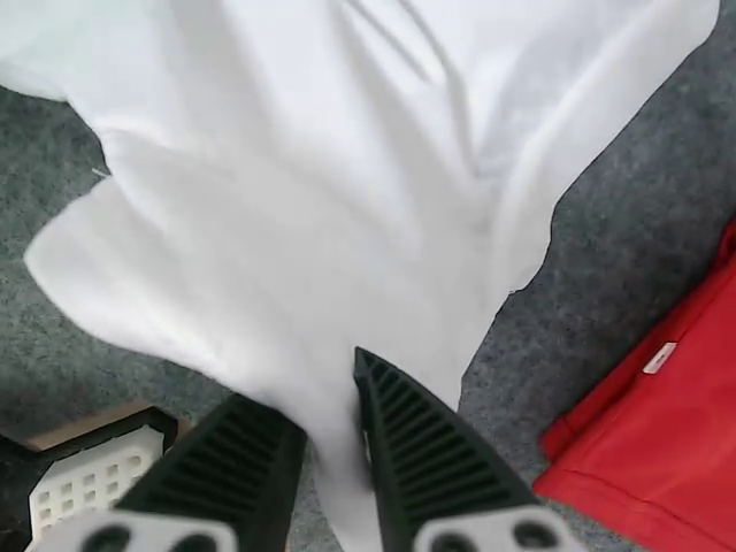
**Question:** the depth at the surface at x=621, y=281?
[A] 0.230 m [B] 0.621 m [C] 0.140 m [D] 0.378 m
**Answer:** A

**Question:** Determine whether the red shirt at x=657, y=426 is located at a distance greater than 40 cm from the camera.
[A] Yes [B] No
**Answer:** B

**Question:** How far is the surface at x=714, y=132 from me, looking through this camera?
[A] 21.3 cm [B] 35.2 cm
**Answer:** A

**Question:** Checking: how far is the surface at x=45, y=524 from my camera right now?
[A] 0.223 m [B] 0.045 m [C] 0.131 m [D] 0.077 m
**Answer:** A

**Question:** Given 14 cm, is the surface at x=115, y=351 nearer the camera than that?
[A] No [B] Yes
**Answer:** A

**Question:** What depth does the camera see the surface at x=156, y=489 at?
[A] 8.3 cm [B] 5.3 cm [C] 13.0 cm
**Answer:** A

